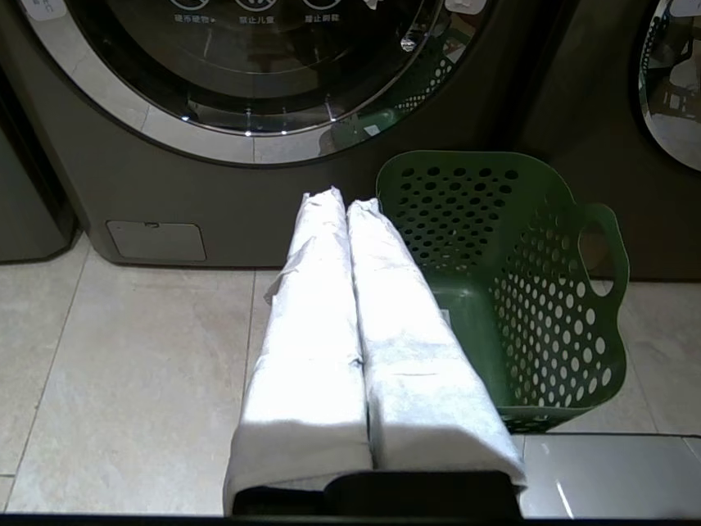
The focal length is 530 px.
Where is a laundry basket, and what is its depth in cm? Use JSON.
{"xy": [490, 219], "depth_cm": 83.4}
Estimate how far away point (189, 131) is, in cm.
71.6
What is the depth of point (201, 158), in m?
0.763
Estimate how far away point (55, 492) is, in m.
0.800
